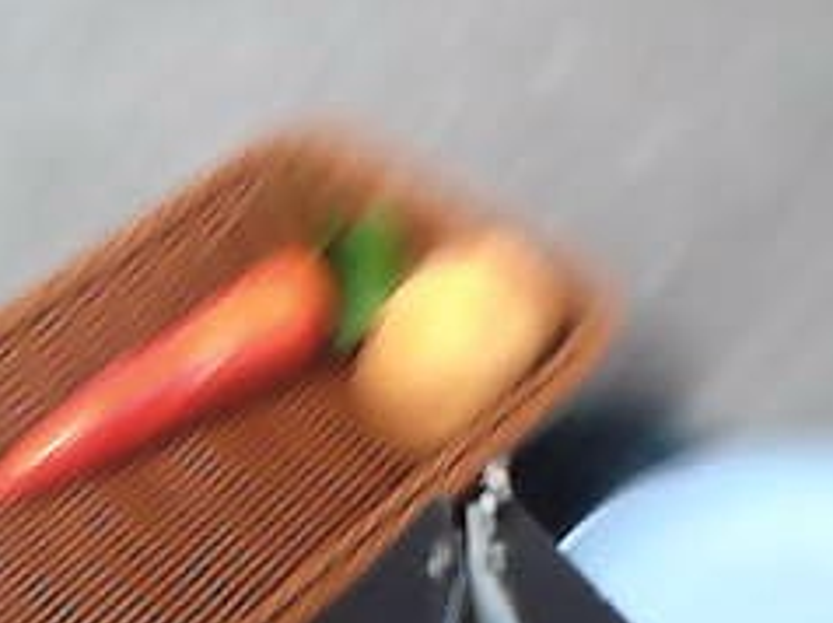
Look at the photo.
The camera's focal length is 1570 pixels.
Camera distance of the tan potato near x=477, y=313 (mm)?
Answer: 538 millimeters.
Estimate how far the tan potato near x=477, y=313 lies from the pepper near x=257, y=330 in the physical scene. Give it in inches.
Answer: 4.1 inches.
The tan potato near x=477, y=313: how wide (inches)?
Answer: 2.0 inches.
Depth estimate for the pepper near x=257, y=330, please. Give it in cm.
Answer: 59.9 centimeters.
